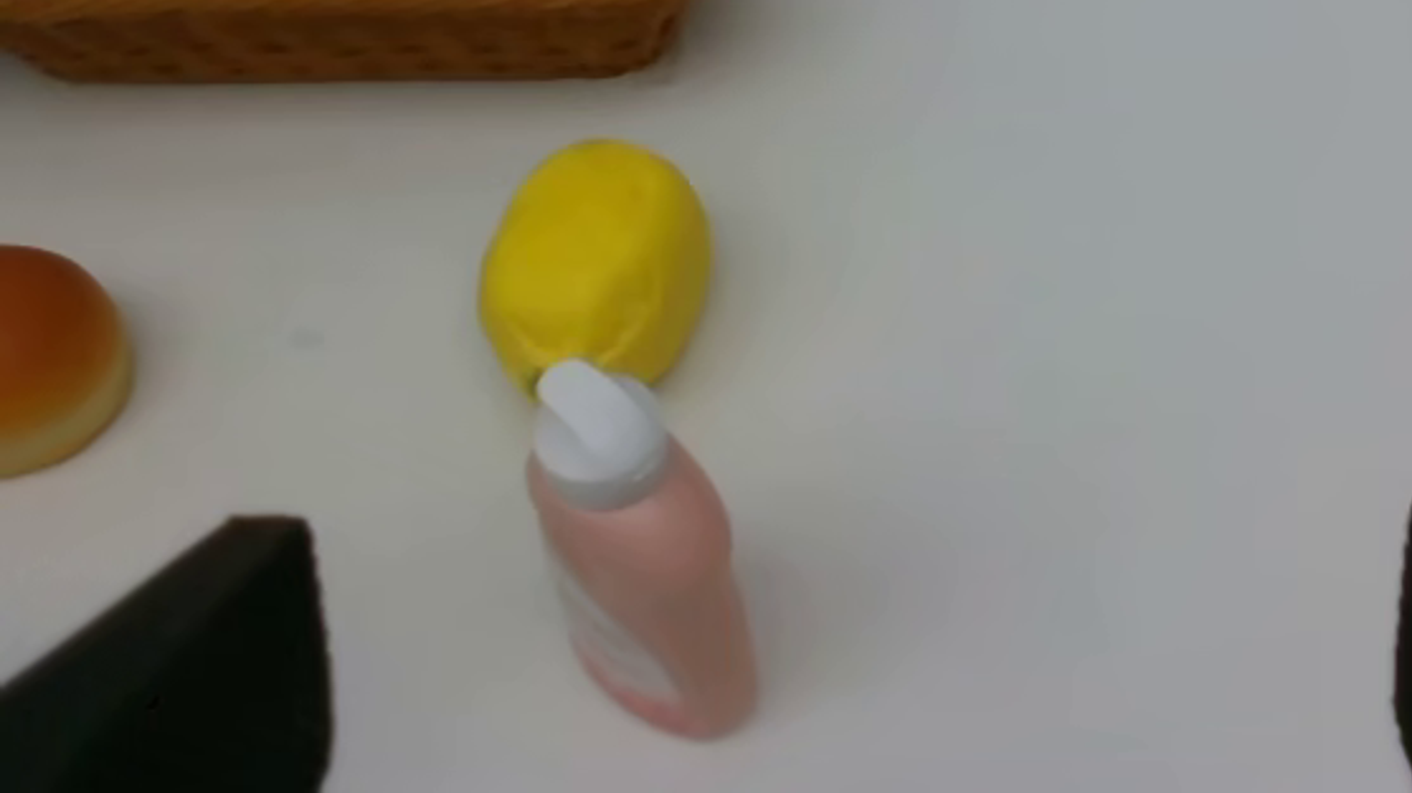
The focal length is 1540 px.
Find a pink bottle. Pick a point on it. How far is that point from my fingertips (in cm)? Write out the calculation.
Where the fingertips would meet: at (848, 572), depth ≈ 12.0 cm
Pink bottle: at (635, 515), depth ≈ 33.0 cm
Ahead = object depth - fingertip depth = 33.0 - 12.0 = 21.0 cm
Right of the fingertips ≈ -4.1 cm
Down from the fingertips ≈ 4.0 cm
Total distance = √(ahead² + right² + down²) = √(21.0² + (-4.1)² + 4.0²) = 21.8 cm
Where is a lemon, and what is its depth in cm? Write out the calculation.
Pixel: (594, 274)
Edge pixels: (482, 275), (712, 255)
Apparent size = √((712 - 482)² + (275 - 255)²) = 231 px
True size ≈ 6.9 cm
Distance from the camera = focal length × true size / apparent size = 1540 × 6.9 / 231 = 46.0 cm
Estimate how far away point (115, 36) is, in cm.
53.0
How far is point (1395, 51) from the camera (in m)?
0.563
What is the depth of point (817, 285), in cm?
49.6
